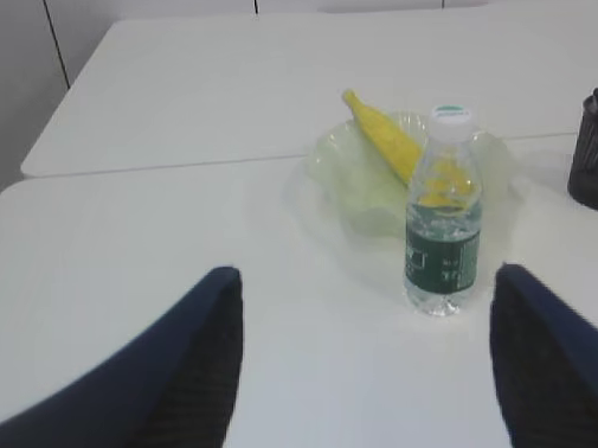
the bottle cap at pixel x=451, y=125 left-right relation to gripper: right
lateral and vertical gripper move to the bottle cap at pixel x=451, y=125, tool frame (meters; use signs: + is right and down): 0.062, 0.053
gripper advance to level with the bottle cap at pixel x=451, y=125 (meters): 0.280
